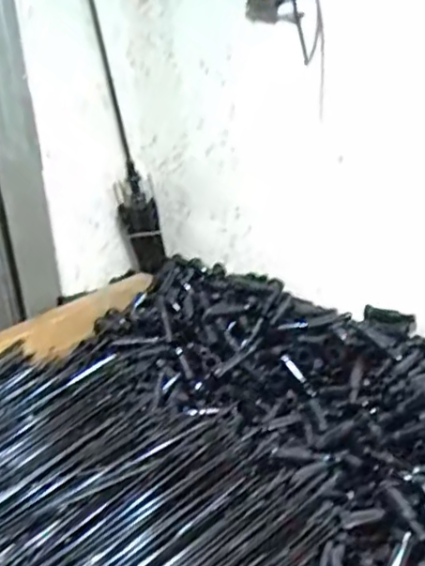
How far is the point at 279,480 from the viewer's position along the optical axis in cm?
58.6

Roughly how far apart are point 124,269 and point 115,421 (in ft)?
1.39

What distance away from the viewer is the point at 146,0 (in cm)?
85.1

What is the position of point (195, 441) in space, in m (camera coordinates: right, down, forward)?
(-0.018, 0.169, 0.619)

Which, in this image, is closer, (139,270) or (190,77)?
(190,77)

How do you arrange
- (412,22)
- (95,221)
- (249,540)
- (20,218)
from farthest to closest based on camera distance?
(95,221), (20,218), (412,22), (249,540)

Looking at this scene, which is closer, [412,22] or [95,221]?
[412,22]

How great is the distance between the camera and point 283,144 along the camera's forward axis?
813 mm

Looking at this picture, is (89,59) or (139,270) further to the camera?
(139,270)

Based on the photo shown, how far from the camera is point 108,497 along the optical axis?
54.9cm

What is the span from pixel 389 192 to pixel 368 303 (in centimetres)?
15.7

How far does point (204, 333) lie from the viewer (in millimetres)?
823

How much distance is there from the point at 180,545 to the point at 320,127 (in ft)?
1.75

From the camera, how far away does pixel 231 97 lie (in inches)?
32.46

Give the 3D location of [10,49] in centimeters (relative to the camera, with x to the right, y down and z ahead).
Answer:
(-24.6, -28.5, 72.4)

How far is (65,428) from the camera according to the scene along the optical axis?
25.24 inches

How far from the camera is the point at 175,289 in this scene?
90.6cm

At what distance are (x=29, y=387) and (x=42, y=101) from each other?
1.237 ft

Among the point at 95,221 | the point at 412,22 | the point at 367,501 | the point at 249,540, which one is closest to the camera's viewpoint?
the point at 249,540

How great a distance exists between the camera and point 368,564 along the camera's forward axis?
503 mm

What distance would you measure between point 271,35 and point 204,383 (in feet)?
1.50

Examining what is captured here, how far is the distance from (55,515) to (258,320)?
396mm

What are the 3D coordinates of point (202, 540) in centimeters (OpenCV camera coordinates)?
(-0.9, 23.3, 52.2)
